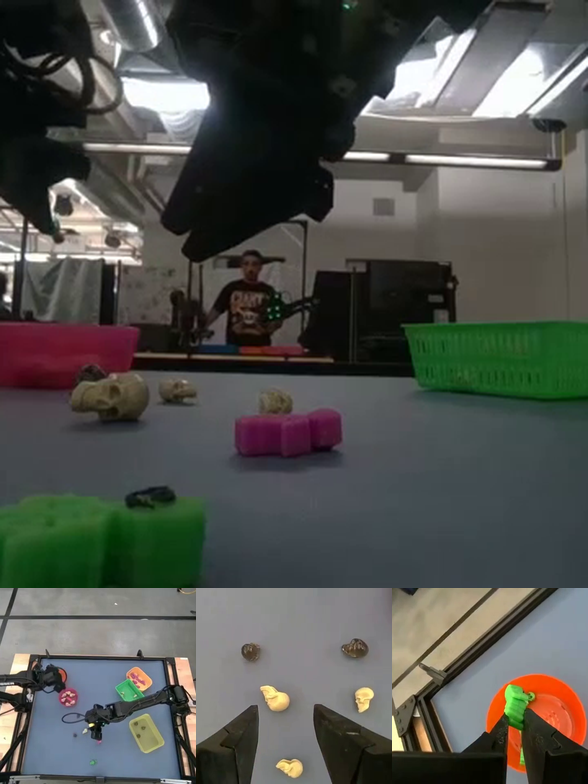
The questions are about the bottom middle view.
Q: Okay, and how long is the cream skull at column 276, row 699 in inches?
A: 1.1 inches
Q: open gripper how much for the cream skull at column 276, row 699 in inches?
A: 0.8 inches
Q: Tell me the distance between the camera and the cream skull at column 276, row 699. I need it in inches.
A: 6.9 inches
